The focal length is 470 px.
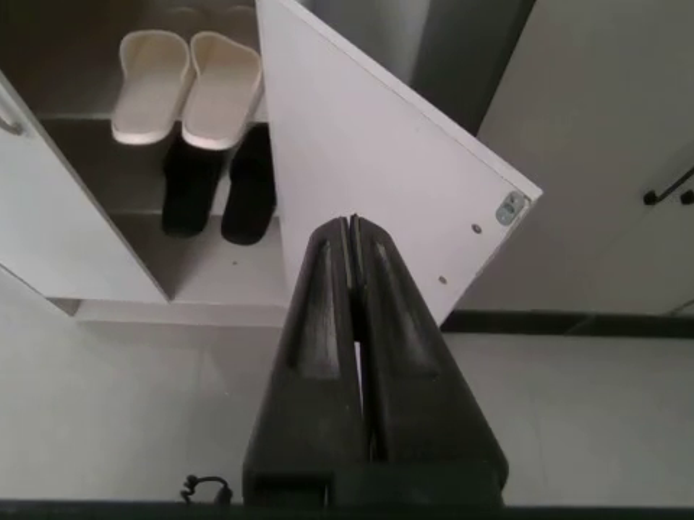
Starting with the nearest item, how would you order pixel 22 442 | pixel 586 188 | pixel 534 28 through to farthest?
pixel 534 28 < pixel 586 188 < pixel 22 442

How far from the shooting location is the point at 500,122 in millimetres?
516

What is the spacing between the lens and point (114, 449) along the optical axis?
102.1cm

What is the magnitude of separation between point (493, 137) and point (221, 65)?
1.158 feet

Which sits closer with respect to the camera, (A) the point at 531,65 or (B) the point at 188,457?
(A) the point at 531,65

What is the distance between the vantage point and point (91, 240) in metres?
0.734

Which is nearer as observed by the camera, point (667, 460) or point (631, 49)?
point (631, 49)

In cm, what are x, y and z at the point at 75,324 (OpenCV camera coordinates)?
(-66.6, 15.8, 111.7)

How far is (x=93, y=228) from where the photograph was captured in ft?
2.297

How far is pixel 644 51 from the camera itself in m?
0.442

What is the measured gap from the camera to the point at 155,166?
836 millimetres

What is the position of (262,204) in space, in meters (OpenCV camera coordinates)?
(-0.148, -0.096, 0.813)

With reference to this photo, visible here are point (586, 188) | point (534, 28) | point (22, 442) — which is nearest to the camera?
point (534, 28)

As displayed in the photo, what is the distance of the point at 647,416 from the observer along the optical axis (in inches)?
44.42

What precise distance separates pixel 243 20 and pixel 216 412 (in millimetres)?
812

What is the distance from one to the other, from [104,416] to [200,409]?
0.713 ft

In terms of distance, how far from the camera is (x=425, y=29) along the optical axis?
2.475 feet

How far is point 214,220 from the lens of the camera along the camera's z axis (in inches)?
41.52

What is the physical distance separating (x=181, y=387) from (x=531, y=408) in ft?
2.656

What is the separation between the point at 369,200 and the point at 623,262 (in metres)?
0.572

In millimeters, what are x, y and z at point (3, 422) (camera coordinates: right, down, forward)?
(-783, 371, 1023)

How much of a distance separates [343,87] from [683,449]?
46.83 inches

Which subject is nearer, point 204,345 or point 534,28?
point 534,28
